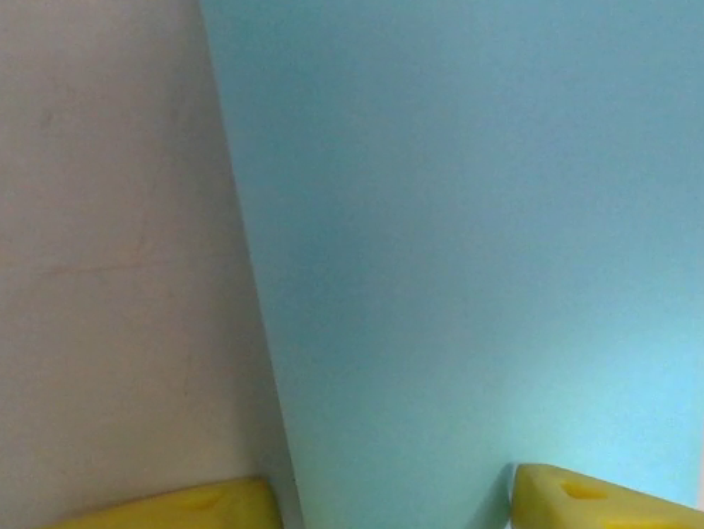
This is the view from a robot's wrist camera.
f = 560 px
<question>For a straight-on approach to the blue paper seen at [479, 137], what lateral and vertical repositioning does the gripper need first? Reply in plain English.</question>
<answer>You'd go 15 mm to the right and 56 mm up.</answer>
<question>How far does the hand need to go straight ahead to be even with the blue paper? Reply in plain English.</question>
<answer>That'd be 15 mm.</answer>
